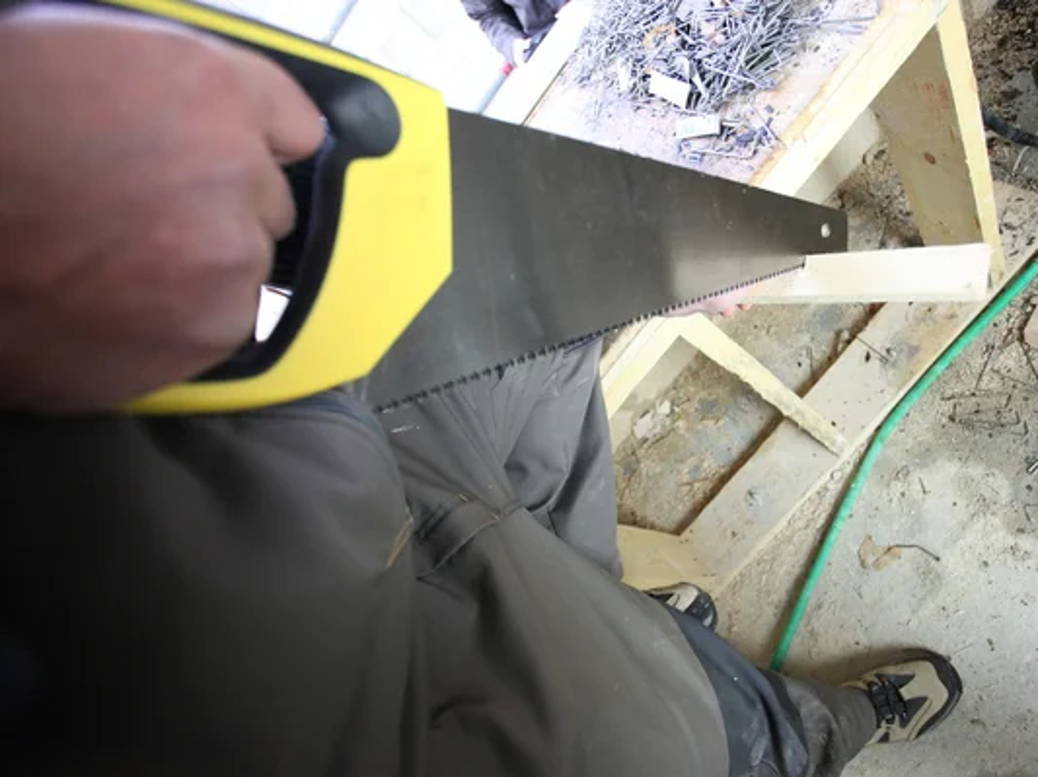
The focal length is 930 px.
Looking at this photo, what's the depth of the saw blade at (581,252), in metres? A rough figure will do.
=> 0.75 metres
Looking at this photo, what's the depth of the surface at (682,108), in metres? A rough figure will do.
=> 1.00 metres
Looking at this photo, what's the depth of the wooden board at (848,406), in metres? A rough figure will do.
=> 1.44 metres
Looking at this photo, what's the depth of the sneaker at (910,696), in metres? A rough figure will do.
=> 1.29 metres
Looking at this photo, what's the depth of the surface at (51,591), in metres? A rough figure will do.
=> 0.52 metres
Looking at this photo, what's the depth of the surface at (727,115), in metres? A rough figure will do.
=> 0.97 metres
